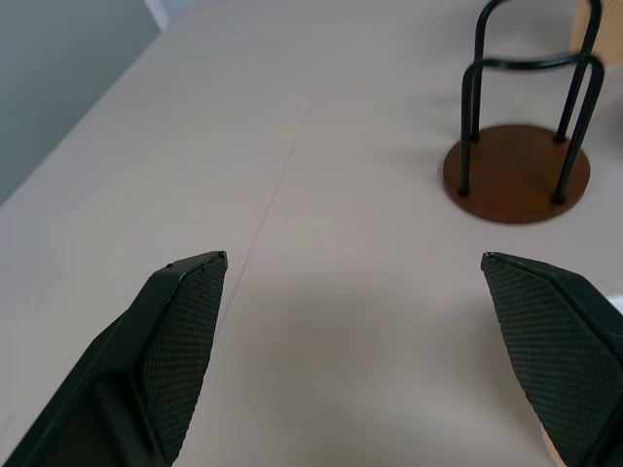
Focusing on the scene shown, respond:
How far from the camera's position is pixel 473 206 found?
0.970 ft

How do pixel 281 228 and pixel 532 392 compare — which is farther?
pixel 281 228

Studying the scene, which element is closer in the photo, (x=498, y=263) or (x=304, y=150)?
(x=498, y=263)

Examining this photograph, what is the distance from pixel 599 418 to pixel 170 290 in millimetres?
76

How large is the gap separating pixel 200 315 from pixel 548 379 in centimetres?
7.2

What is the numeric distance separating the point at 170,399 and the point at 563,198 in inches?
11.88

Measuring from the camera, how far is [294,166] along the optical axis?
39.3 centimetres

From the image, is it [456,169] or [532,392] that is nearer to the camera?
[532,392]

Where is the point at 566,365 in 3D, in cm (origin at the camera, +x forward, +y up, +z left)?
(7.0, -2.4, -4.7)

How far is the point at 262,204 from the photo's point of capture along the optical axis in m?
0.373

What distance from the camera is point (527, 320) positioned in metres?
0.083

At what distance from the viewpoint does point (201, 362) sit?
84 millimetres

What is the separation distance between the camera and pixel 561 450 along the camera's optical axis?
0.071 m

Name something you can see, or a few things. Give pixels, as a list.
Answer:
- holder [516,173]

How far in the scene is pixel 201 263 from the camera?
8.7 centimetres

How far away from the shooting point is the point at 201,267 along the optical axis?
85 millimetres

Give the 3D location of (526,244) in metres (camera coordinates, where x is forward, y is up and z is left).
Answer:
(0.274, -0.007, -0.153)
